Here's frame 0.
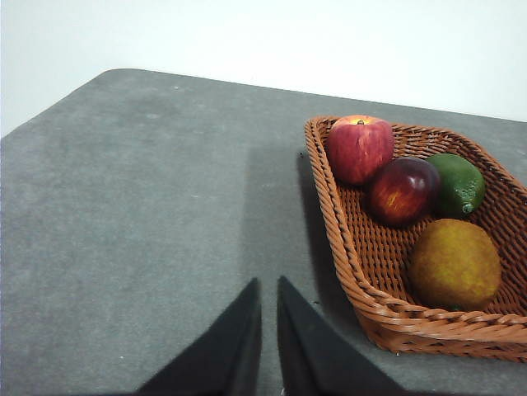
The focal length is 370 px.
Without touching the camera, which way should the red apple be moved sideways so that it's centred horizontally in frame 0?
Left
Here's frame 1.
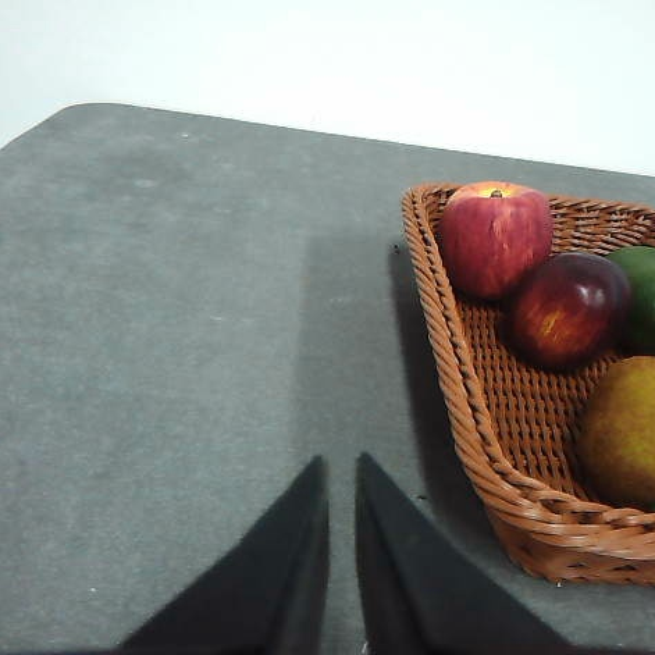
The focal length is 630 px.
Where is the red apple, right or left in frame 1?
Right
